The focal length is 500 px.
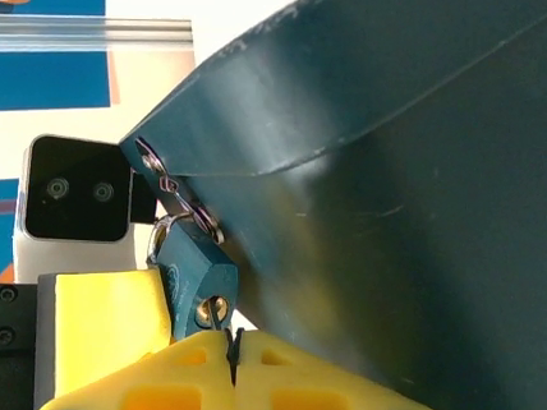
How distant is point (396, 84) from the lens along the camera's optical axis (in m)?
0.059

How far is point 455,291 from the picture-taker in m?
0.067

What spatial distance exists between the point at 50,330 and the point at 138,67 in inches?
28.73

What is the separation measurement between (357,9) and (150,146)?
82mm

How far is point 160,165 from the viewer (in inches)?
5.04

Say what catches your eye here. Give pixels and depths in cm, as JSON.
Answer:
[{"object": "key", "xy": [233, 348], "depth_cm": 8.4}, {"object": "dark-blue box", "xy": [426, 192], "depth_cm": 6.3}, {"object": "padlock", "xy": [192, 272], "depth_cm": 11.5}]

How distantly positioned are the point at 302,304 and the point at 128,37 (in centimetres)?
78.7

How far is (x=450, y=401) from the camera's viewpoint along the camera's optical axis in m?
0.075

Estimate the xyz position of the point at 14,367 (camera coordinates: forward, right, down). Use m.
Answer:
(0.163, -0.086, 0.054)

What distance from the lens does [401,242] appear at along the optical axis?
0.216 feet

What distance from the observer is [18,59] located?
73.5 centimetres

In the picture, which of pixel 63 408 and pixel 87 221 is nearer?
pixel 63 408

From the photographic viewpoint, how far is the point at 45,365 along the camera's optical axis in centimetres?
13.3

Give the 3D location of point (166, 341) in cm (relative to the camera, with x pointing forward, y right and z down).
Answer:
(11.7, -2.5, 3.2)

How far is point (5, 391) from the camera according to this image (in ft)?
0.522

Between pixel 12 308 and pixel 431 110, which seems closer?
pixel 431 110

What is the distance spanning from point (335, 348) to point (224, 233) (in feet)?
0.135

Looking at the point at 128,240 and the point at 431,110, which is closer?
the point at 431,110
